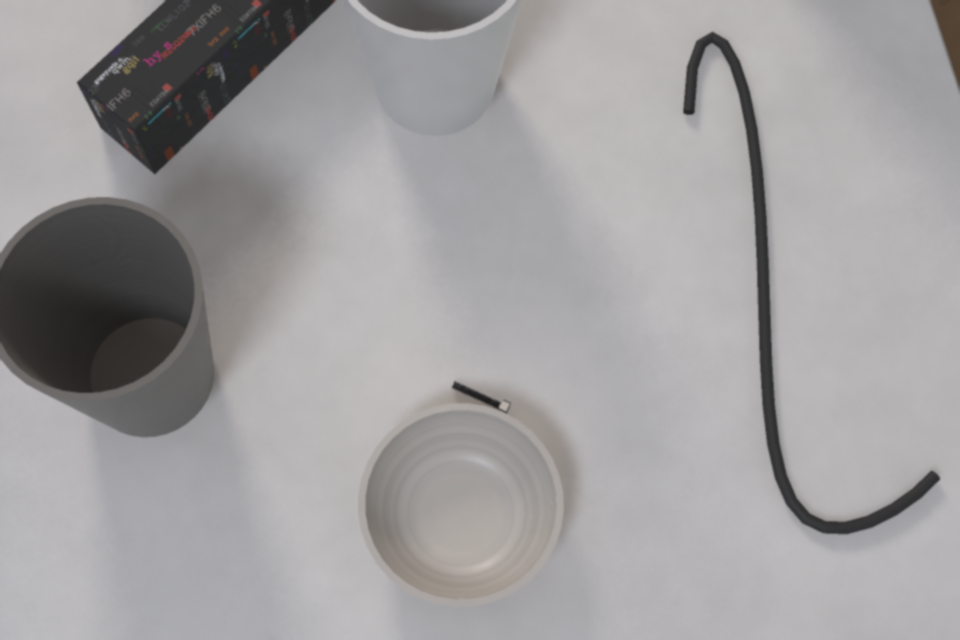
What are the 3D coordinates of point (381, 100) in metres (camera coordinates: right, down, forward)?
(-0.046, -0.102, 0.660)

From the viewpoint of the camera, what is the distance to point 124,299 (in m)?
0.614

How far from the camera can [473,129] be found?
26.43 inches

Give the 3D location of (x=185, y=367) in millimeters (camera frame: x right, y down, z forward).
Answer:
(-113, 18, 545)

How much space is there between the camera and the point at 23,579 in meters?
0.601

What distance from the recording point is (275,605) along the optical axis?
1.967ft

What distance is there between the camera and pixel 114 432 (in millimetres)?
622

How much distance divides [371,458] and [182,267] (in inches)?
4.38

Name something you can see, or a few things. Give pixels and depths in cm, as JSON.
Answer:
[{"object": "bolt", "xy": [482, 398], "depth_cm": 62.5}, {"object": "cup", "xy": [108, 315], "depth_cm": 61.9}]

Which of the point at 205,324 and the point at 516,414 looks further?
the point at 516,414

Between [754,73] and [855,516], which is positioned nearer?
[855,516]

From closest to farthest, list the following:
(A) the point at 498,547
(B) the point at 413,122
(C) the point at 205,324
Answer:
(C) the point at 205,324, (A) the point at 498,547, (B) the point at 413,122

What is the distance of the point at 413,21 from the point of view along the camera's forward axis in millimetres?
674

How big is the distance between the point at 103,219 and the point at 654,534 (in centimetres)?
26.4

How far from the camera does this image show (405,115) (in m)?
0.652

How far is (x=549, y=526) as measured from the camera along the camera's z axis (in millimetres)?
591

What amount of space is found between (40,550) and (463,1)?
1.012 feet

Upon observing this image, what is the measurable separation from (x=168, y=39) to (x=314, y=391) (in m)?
0.169
